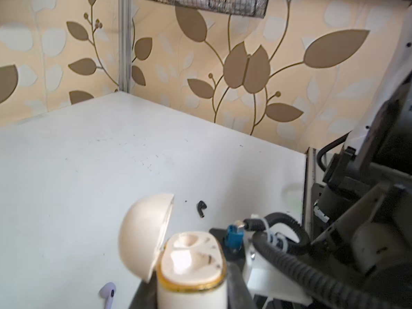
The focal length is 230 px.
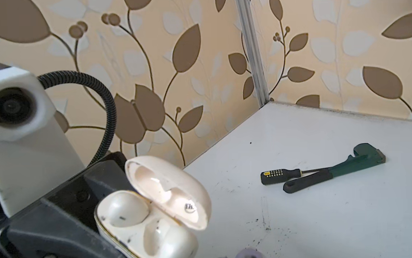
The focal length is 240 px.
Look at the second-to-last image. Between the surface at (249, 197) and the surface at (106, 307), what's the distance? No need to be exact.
309mm
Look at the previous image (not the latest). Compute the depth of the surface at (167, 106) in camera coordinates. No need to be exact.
907mm
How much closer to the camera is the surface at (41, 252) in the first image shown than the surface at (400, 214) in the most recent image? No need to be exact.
73mm
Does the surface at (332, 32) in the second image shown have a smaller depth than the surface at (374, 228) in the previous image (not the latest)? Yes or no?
no
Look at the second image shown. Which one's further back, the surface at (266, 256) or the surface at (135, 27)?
the surface at (135, 27)
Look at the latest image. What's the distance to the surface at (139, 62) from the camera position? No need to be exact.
685mm
